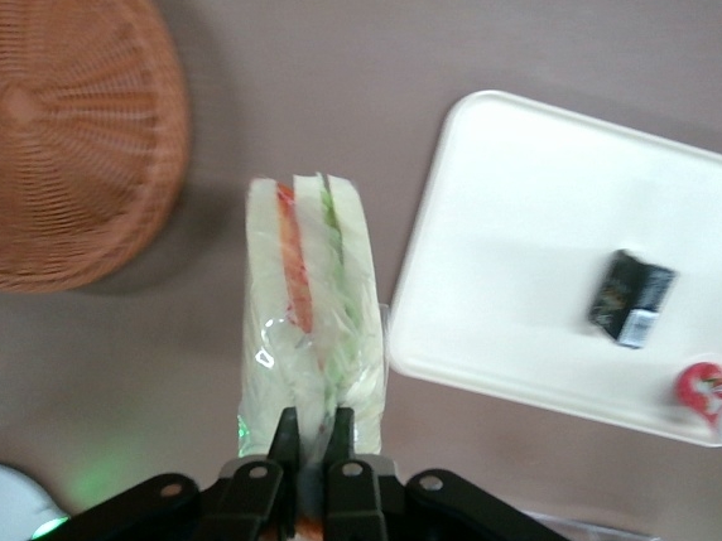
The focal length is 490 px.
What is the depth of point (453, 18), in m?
0.387
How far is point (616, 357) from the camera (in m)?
0.472
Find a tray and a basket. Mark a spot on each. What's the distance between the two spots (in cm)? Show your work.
Tray: pixel (539, 189), depth: about 42.4 cm
Basket: pixel (81, 120), depth: about 40.0 cm
Difference in the image plane: about 38.8 cm
Depth difference = 42.4 - 40.0 = 2.4 cm
Total distance = sqrt(difference in the image plane^2 + depth difference^2) = sqrt(38.8^2 + 2.4^2) = 38.9 cm
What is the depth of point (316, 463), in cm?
13.7
